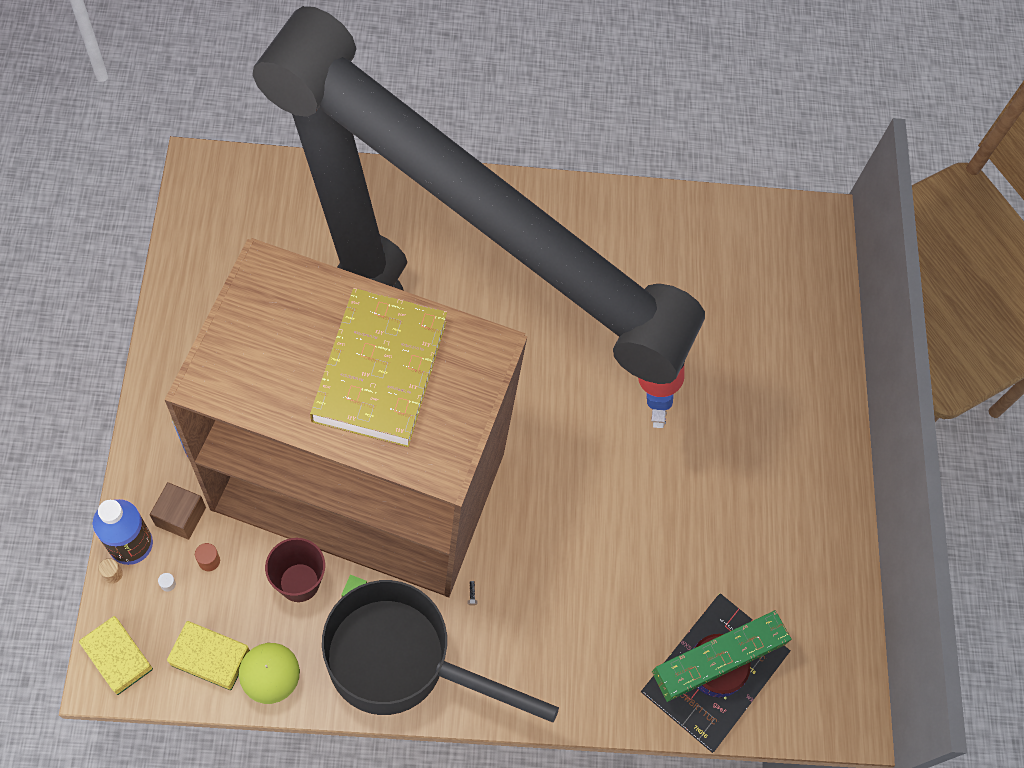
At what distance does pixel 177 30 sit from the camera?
3135 mm

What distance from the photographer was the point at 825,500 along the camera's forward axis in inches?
77.92

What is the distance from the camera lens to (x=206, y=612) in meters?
1.833

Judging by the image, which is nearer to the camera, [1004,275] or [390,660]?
[390,660]

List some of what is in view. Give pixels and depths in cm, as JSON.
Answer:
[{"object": "pot", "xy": [399, 652], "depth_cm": 182.7}]

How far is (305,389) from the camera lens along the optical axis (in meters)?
1.547

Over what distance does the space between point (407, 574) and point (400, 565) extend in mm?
17

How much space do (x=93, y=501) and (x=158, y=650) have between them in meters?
0.908

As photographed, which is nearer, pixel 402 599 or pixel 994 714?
pixel 402 599

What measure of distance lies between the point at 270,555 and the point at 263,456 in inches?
6.27

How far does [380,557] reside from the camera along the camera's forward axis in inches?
73.94

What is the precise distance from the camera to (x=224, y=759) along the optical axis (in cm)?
243.9

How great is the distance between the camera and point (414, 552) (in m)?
1.885

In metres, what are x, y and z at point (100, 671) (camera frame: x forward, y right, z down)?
(1.760, -0.564, 0.394)

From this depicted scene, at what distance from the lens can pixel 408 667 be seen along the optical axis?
1.819 metres

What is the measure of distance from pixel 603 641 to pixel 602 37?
6.077ft

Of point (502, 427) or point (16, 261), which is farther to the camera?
point (16, 261)

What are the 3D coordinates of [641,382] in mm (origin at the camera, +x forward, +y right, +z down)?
(1752, 177, -2)
